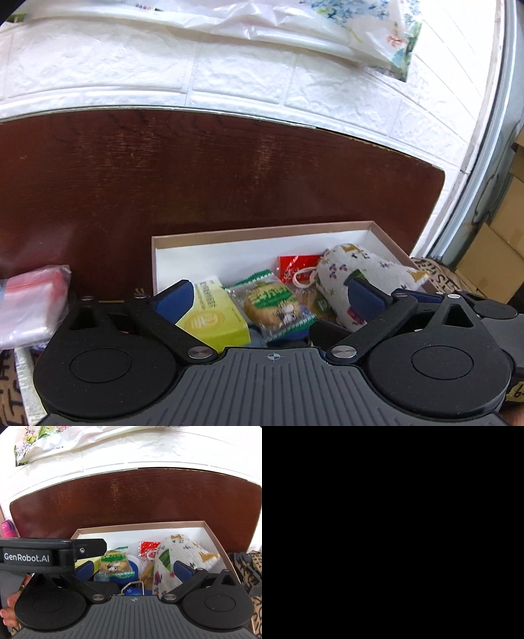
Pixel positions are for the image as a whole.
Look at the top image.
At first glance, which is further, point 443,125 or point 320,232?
point 443,125

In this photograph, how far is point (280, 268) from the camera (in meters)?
0.302

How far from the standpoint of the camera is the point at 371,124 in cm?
30.6

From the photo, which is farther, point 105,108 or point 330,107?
point 330,107

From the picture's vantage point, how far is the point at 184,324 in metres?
0.182

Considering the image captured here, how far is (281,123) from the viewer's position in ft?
0.721

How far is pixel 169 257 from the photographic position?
23.3cm

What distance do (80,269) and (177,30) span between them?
0.851 feet

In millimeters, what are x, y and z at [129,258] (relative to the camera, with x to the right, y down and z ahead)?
(-151, 37, 227)

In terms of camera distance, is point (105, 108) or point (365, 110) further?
point (365, 110)

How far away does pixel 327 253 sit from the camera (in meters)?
0.294

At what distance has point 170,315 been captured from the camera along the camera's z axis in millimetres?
103

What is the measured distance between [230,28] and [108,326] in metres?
0.218

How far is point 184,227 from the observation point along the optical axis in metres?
0.237

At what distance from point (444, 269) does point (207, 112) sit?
0.622 meters

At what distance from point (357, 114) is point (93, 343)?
34.0 centimetres

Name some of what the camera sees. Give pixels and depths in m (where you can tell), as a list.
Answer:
- white patterned pouch [363,273]
- yellow-green packet [212,311]: 0.203 m
- red sachet [296,265]: 0.311 m
- green cookie packet [273,303]: 0.213 m
- shallow box [262,244]: 0.279 m
- white brick wall [229,65]: 0.193 m

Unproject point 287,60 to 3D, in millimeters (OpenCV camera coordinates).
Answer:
(16, -167, 211)
